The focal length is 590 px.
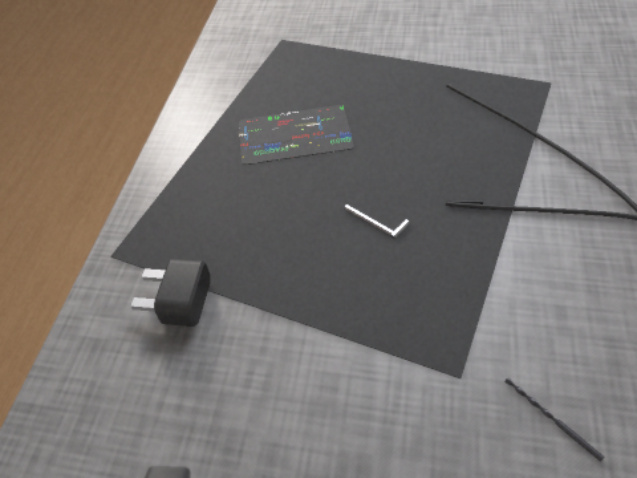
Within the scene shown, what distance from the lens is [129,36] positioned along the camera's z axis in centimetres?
222.4

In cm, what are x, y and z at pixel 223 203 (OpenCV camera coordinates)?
(-6.8, -2.5, 41.9)

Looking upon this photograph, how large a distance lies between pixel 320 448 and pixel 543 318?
5.82 inches

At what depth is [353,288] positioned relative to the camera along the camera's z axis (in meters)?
0.36

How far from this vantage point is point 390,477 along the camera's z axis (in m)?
0.29

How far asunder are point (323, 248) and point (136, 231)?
134mm

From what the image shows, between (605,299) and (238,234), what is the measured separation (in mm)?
228

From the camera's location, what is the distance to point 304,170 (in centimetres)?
43.5

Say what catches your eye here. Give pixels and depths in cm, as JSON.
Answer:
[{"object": "hex key", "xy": [376, 223], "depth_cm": 39.3}, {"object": "card", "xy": [295, 134], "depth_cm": 46.0}, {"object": "plug", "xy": [177, 292], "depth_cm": 34.2}]

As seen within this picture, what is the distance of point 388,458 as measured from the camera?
29.9 centimetres

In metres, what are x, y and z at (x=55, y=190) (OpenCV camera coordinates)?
(-0.783, -0.144, 1.699)

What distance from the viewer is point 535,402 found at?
1.022ft

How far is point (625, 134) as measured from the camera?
43.8 centimetres

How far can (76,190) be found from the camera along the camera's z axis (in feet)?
5.55

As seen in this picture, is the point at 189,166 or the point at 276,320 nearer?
the point at 276,320

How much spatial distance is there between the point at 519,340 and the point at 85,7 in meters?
2.55

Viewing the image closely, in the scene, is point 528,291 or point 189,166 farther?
point 189,166
